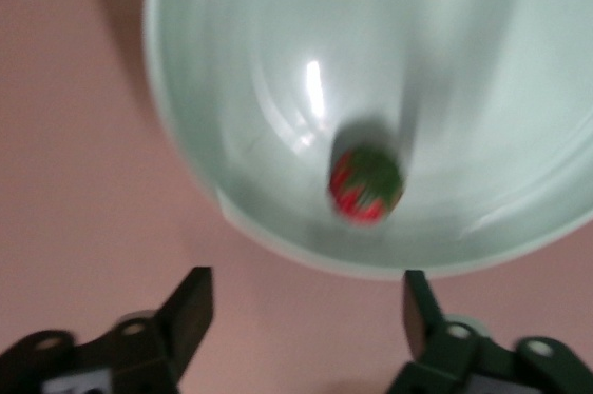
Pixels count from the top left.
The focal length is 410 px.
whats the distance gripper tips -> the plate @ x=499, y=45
Approximately 126 mm
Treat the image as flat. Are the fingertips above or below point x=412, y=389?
Above
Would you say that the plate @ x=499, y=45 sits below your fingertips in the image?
No
